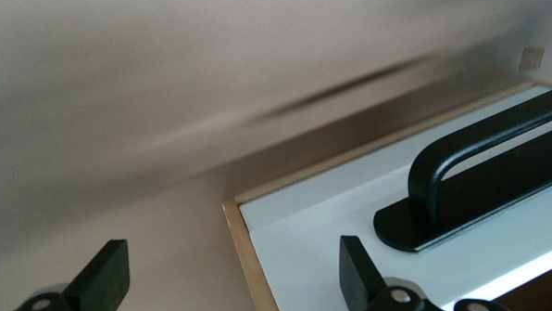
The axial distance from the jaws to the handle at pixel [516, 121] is 5.9 centimetres.
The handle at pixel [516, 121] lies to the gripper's right.
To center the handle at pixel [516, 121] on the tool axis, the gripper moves 16.8 centimetres right and 5.0 centimetres up.
